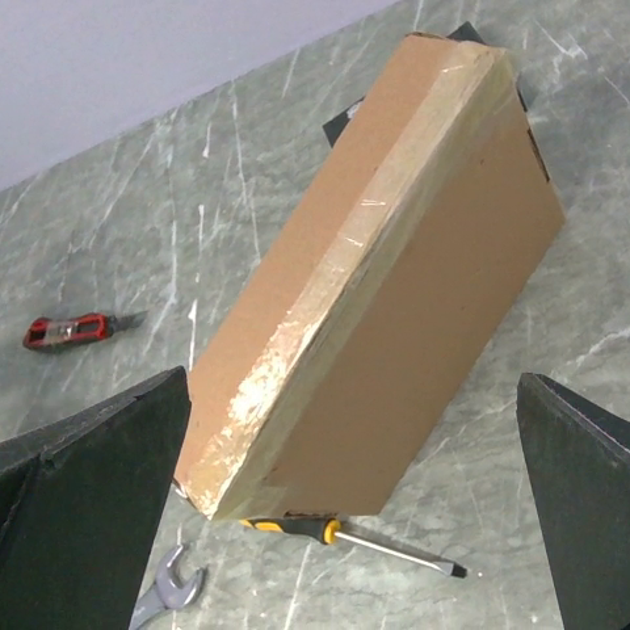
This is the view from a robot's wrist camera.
Q1. If the screwdriver @ <331, 534> were knocked directly away from the wrench @ <169, 593>, would it slide toward the left or right edge of the picture?
A1. Right.

Q2. Which side of the screwdriver @ <331, 534> would I tap, right or left as seen in the image, to move it closer to the wrench @ <169, 593>?
A2. Right.

